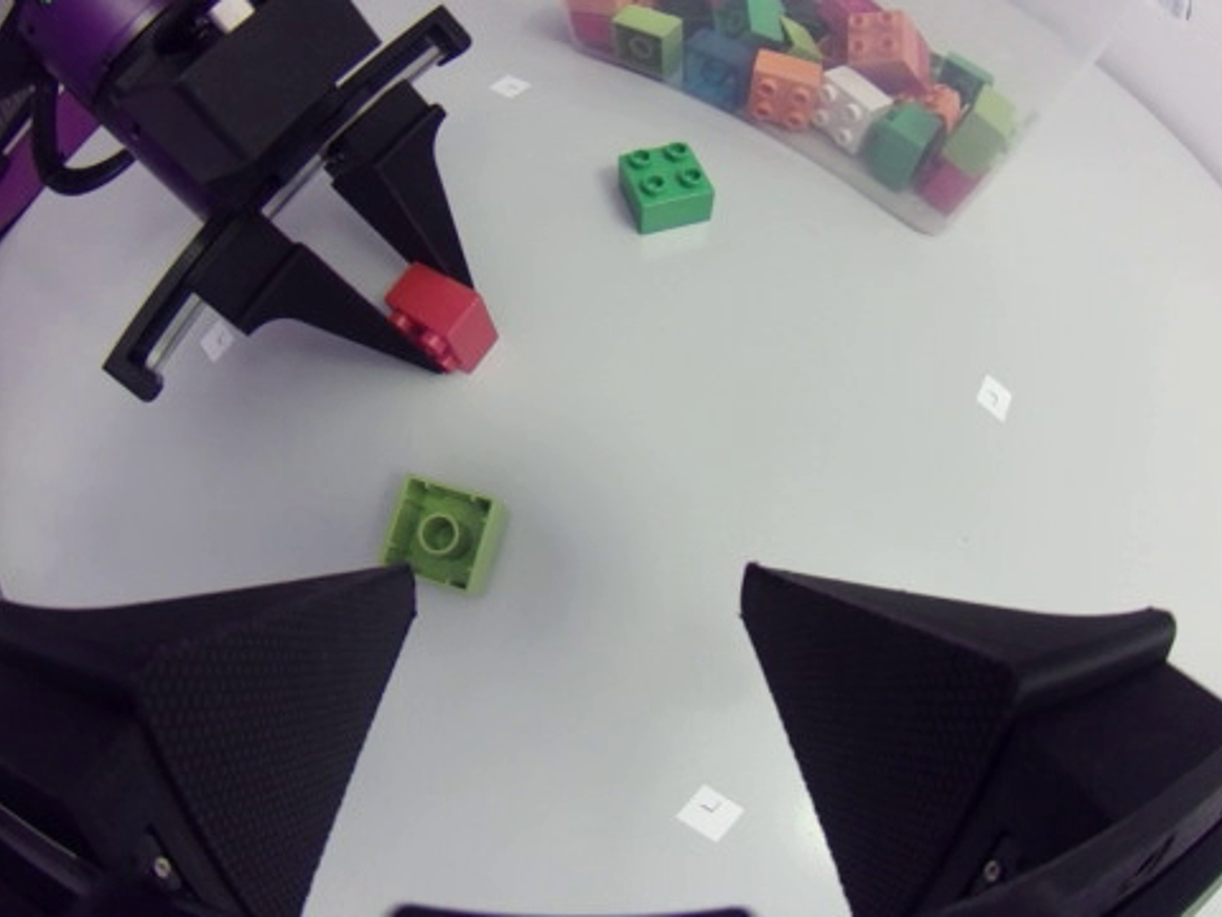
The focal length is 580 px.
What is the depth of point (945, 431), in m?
0.196
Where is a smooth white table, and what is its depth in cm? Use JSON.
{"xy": [864, 513], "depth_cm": 18.9}
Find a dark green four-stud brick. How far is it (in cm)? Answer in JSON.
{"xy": [665, 184], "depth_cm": 21.2}
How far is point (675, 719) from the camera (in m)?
0.171
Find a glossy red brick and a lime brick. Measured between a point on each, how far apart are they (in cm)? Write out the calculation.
Glossy red brick: pixel (444, 317), depth ≈ 19.0 cm
Lime brick: pixel (449, 533), depth ≈ 18.7 cm
Gap in the image plane ≈ 7.3 cm
Depth gap = 19.0 - 18.7 = 0.3 cm
Straight-line distance = √(gap in the image plane² + depth gap²) = √(7.3² + 0.3²) = 7.3 cm
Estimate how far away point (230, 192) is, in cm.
12.6
